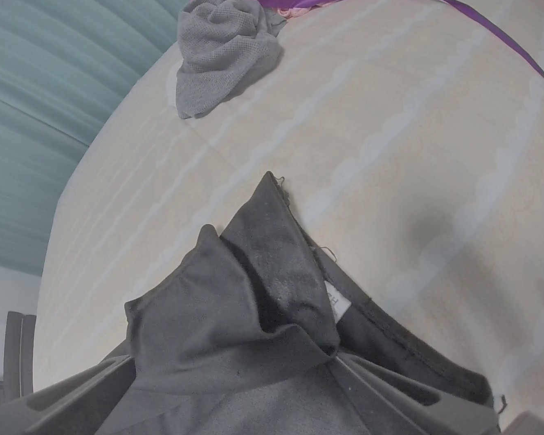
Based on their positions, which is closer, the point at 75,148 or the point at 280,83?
the point at 280,83

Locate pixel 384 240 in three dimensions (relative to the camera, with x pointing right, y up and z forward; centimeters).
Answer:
(6.7, -1.2, 12.3)

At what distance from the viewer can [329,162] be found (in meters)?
0.16

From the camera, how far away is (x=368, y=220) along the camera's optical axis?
0.13 m

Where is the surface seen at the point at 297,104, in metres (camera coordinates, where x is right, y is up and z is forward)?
(0.028, 0.112, 0.204)

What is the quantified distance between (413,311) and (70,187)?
1250mm

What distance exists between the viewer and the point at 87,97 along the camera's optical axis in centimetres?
89.3

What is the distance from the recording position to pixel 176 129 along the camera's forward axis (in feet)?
1.01

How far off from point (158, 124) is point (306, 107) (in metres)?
0.31

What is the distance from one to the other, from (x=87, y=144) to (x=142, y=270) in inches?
56.82

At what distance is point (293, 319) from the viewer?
116 mm

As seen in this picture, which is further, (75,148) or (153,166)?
(75,148)

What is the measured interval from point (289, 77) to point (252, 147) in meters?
0.10

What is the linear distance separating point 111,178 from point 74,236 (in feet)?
0.69

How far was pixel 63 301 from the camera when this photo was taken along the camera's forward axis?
307 millimetres

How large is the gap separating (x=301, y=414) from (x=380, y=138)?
187 millimetres

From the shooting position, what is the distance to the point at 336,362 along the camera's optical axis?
8.0 cm

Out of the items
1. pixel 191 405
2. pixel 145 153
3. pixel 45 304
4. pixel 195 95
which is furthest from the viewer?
pixel 45 304

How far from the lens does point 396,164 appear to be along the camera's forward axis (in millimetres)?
138

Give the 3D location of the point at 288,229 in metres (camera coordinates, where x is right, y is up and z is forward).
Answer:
(0.010, -0.007, 0.138)

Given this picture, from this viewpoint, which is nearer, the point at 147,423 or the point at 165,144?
the point at 147,423

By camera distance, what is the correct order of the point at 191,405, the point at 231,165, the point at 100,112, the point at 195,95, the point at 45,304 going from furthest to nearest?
the point at 100,112 → the point at 45,304 → the point at 195,95 → the point at 231,165 → the point at 191,405

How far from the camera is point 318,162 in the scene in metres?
0.17
